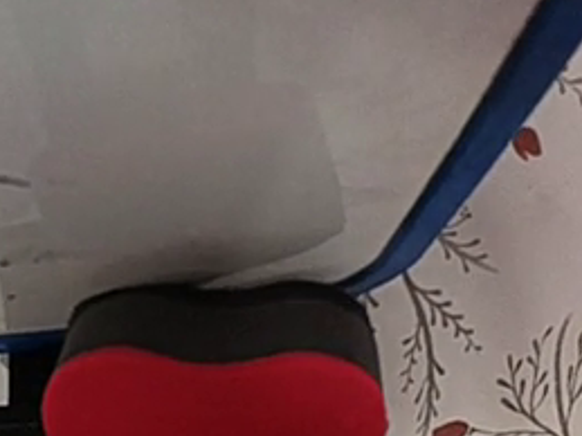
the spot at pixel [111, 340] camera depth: 0.080m
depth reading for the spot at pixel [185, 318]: 0.084m
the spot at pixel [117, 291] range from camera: 0.088m
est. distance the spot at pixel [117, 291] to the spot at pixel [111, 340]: 0.009m
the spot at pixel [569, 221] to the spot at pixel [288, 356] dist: 0.088m
